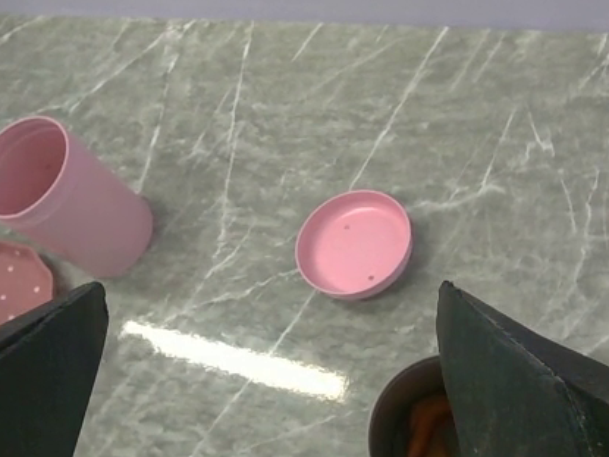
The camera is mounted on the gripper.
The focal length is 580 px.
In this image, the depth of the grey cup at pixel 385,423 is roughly 374 millimetres.
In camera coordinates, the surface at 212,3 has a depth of 731 millimetres.
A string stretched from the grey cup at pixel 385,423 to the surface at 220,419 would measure 210 millimetres.
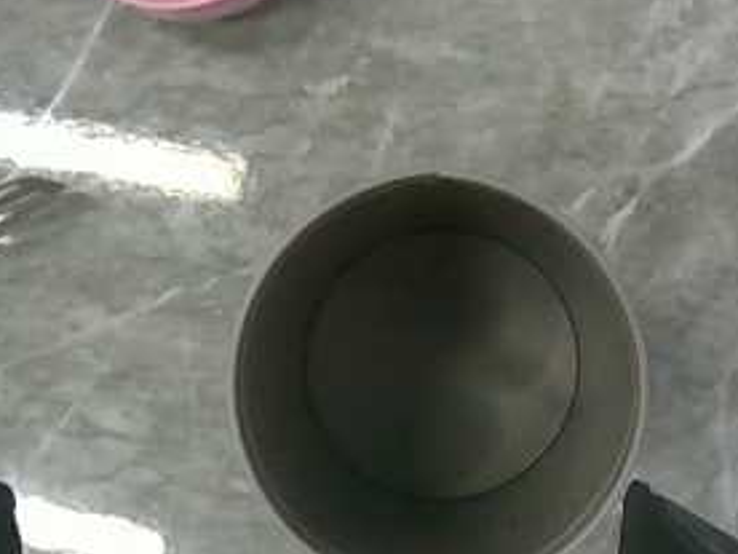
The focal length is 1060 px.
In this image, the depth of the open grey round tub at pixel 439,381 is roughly 405 millimetres.
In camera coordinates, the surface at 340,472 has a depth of 380 millimetres.
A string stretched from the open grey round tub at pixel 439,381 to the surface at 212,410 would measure 92 millimetres.
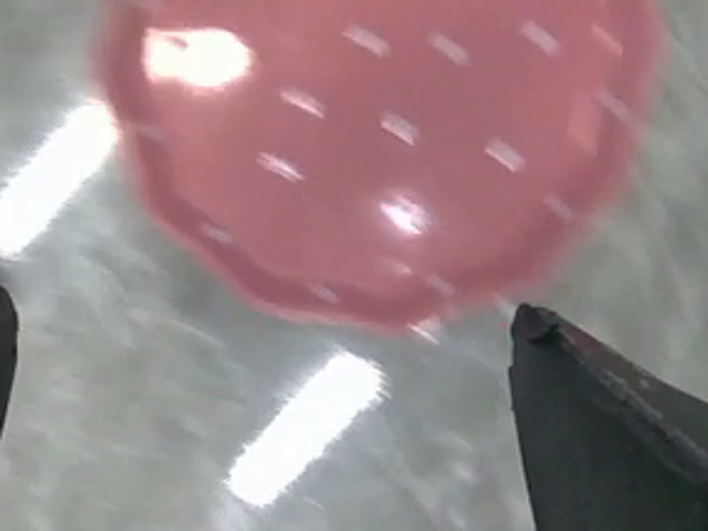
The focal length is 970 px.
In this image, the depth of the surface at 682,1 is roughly 364 millimetres.
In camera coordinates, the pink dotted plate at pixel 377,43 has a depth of 344 millimetres.
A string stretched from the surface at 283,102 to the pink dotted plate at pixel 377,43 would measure 40 millimetres.
